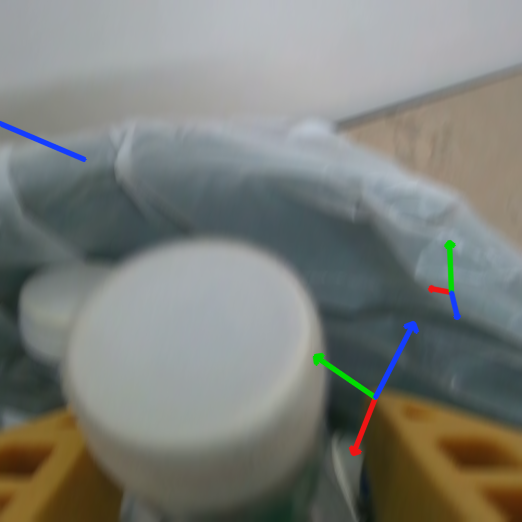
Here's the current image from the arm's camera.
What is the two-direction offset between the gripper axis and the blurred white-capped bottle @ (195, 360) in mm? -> Left by 7 mm; up by 34 mm
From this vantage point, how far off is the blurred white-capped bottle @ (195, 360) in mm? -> 58 mm
